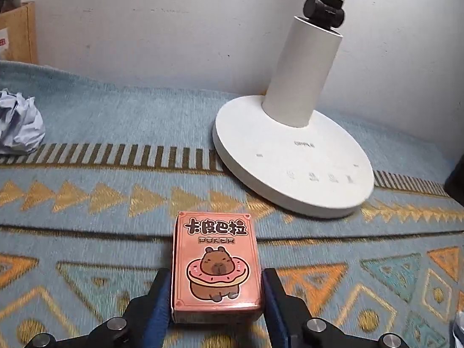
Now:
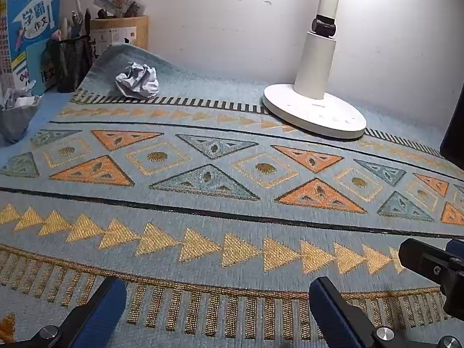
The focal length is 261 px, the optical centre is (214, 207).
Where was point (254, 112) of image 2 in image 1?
[198, 170]
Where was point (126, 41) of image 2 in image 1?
out of view
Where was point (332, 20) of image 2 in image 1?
[340, 1]
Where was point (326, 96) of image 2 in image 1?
[312, 117]
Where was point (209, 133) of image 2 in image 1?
[114, 255]
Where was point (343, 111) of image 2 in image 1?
[340, 151]
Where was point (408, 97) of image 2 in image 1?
[411, 110]
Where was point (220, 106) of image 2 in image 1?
[139, 162]
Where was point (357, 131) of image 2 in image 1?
[364, 198]
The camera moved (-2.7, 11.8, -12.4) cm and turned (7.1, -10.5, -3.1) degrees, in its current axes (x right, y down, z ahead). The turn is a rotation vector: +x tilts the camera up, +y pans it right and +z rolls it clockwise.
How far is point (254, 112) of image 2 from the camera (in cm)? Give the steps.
Match in image 1: (198, 170)
Lens distortion: too large to triangulate
Depth by eye ≈ 31.6 cm
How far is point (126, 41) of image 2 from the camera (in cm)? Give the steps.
Match in image 1: out of view, so can't triangulate
Depth by eye ≈ 30.2 cm
